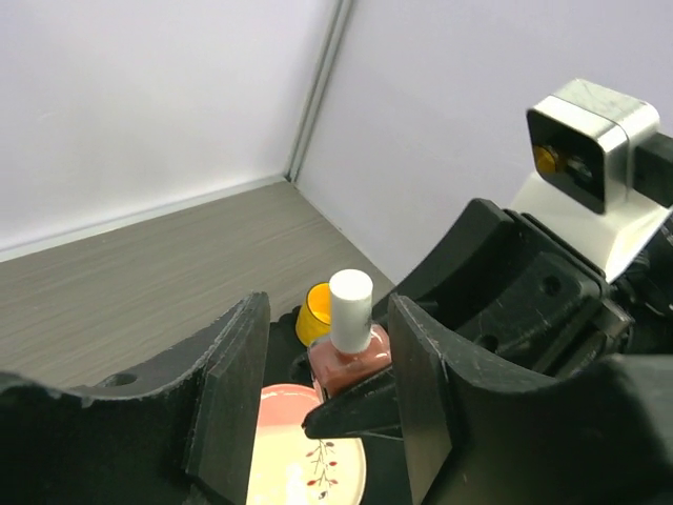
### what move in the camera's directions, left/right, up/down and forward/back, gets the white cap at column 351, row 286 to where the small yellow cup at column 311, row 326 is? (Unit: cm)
Left 4.6 centimetres, down 10.3 centimetres, forward 50.8 centimetres.

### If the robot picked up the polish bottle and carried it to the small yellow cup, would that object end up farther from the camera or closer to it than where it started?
Farther.

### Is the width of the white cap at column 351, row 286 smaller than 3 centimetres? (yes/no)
Yes.

